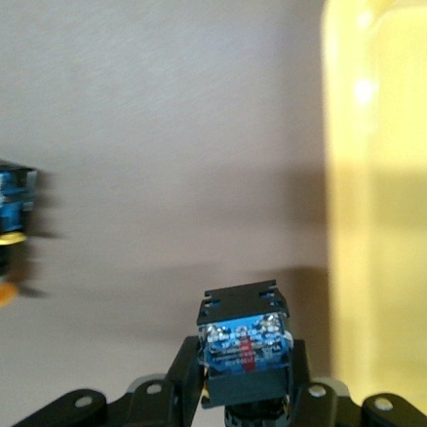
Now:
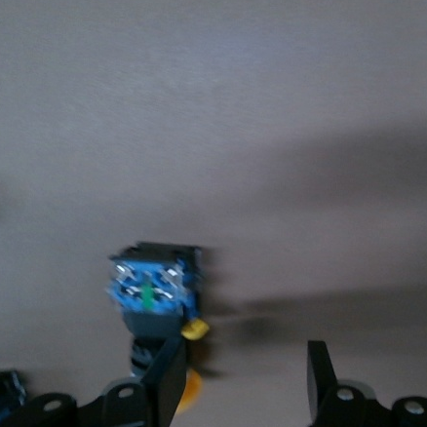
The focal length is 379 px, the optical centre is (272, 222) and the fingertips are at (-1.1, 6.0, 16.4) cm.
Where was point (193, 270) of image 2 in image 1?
[18, 184]
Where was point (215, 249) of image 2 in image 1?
[51, 173]
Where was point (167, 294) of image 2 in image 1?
out of view
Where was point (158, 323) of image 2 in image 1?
out of view
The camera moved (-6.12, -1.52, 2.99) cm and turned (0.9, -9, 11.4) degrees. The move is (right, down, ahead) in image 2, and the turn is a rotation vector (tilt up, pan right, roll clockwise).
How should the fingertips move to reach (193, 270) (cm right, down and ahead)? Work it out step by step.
Same point in image 1: (18, 184)
Lens distortion: small
Without the rotation = (18, 184) rotated by (-0.9, 9, -11.4) degrees = (95, 234)
Shift in x = 95 - 193 = -98 px
Pixels from centre = 95 - 272 = -177 px
Depth = (focal length × move right - pixels from centre × move ahead) / shift = (379 × (-6.12) - (-177) × 2.99) / (-98) = (-2319.48 - (-529.23)) / (-98) = -1790.25 / (-98) = 18.3 cm
Right of the camera = (x - centre x) × depth / focal length = (193 - 272) × 18.3 / 379 = -3.8 cm
Down from the camera = (y - centre y) × depth / focal length = (270 - 222) × 18.3 / 379 = 2.3 cm
Offset = (right, down, depth) - fingertips = (-3.8, 2.3, 18.3) - (-1.1, 6.0, 16.4) = (-2.7, -3.7, 1.9) cm
Between the fingers? no
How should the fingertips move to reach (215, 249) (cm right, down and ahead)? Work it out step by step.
Same point in image 1: (51, 173)
Lens distortion: small
Without the rotation = (51, 173) rotated by (-0.9, 9, -11.4) degrees = (120, 218)
Shift in x = 120 - 215 = -95 px
Pixels from centre = 120 - 272 = -152 px
Depth = (focal length × move right - pixels from centre × move ahead) / shift = (379 × (-6.12) - (-152) × 2.99) / (-95) = (-2319.48 - (-454.48)) / (-95) = -1865 / (-95) = 19.6 cm
Right of the camera = (x - centre x) × depth / focal length = (215 - 272) × 19.6 / 379 = -2.9 cm
Down from the camera = (y - centre y) × depth / focal length = (249 - 222) × 19.6 / 379 = 1.4 cm
Offset = (right, down, depth) - fingertips = (-2.9, 1.4, 19.6) - (-1.1, 6.0, 16.4) = (-1.8, -4.6, 3.2) cm
Between the fingers? no
